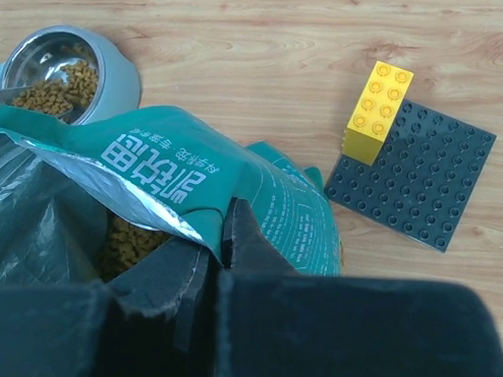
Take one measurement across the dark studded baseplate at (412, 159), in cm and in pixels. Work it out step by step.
Real span ≈ 12.7 cm
Opposite edges: (383, 223), (435, 111)
Apparent span = sqrt((435 - 383)^2 + (223 - 111)^2) = 123 px
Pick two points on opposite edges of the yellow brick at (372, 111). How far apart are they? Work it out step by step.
Real span ≈ 3.3 cm
Opposite edges: (356, 104), (393, 120)
Apparent span = sqrt((393 - 356)^2 + (120 - 104)^2) = 40 px
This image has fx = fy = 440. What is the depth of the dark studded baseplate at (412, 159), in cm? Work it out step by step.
Depth = focal length * real span / apparent span = 440 * 12.7 / 123 = 45.4 cm
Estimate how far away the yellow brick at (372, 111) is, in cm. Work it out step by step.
Depth = focal length * real span / apparent span = 440 * 3.3 / 40 = 36.3 cm
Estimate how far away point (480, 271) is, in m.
0.416
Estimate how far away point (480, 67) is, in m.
0.453
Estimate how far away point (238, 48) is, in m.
0.511
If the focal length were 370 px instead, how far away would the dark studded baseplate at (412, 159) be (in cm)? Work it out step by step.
Depth = focal length * real span / apparent span = 370 * 12.7 / 123 = 38.2 cm
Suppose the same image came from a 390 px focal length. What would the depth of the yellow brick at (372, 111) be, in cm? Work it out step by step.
Depth = focal length * real span / apparent span = 390 * 3.3 / 40 = 32.2 cm
